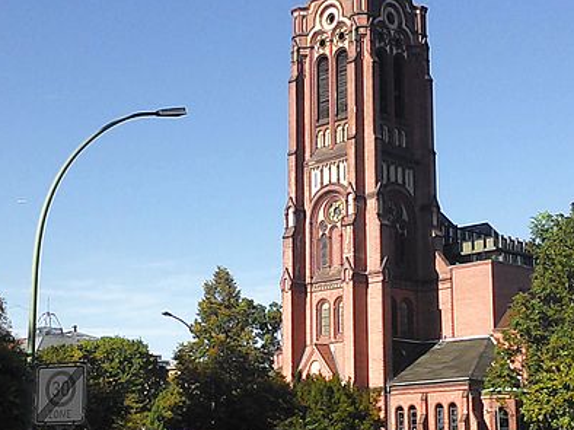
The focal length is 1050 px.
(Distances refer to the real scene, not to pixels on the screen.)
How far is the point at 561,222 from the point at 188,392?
2380cm

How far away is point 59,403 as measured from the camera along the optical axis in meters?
13.9

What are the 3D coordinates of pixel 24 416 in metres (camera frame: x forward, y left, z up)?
(18.53, 4.65, -3.56)

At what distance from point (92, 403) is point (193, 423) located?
27.4 ft

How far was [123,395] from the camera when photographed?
68.3 meters

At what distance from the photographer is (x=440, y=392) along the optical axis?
7590cm

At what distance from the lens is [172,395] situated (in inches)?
2359

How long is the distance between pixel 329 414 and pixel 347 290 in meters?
13.5

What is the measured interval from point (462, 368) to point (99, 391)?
28193mm

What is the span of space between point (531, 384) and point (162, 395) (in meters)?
29.6

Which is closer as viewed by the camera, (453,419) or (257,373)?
(257,373)

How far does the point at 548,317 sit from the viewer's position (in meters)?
59.8

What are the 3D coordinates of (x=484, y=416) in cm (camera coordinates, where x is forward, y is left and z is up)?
(7599, -1446, -1474)

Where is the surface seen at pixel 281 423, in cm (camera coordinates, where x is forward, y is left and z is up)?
(5963, 29, -1194)

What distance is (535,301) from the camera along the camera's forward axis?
2376 inches

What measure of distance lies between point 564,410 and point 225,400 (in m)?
17.2

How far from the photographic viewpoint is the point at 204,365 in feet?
181

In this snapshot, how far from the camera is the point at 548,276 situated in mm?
59939

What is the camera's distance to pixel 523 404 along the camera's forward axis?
52834 mm
